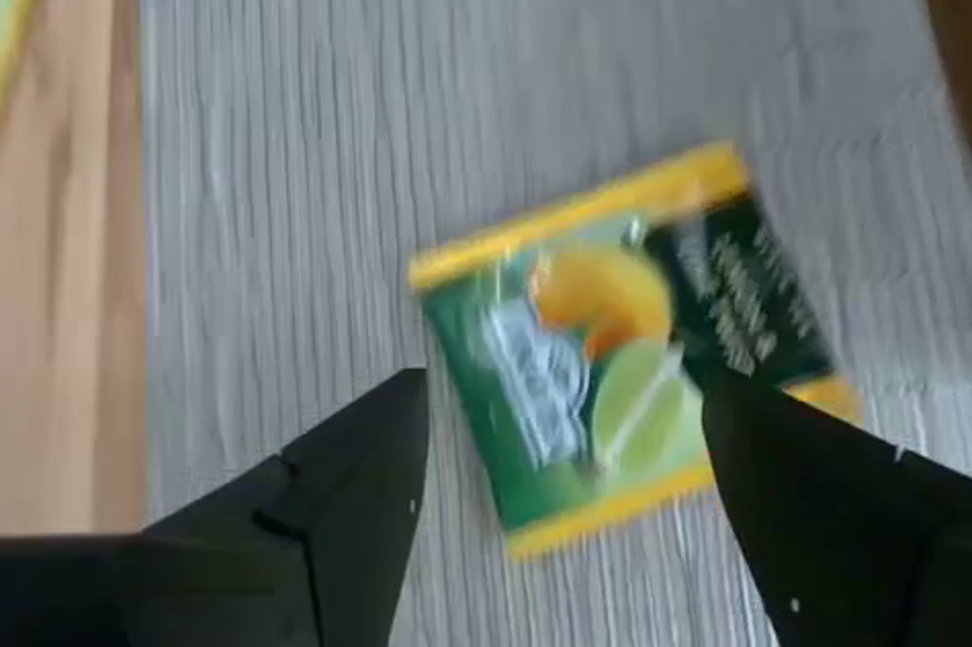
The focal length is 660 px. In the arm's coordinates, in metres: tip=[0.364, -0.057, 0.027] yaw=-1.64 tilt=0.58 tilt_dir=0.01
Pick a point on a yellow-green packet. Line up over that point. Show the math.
Yellow-green packet: pixel (629, 291)
Spot straight below the gripper: (574, 399)
Error right in the image: about 0.012 m
Error up in the image: about 0.022 m
Image right, in the arm's axes = (cos(yaw), sin(yaw)) = (cos(-1.64), sin(-1.64)) = (-0.069, -0.998)
Image up, in the arm's axes = (-sin(yaw), cos(yaw)) = (0.998, -0.069)
Move = error right * image right + error up * image up = 0.012 * (-0.069, -0.998) + 0.022 * (0.998, -0.069) = (0.021, -0.013) m
Goal = tip + move = (0.364, -0.057) + (0.021, -0.013) = (0.385, -0.070) m
Distance to move = sqrt(0.021^2 + (-0.013)^2) = 0.025 m
Lined up to begin with (within 0.02 m)? 0.025 >= 0.02, so no
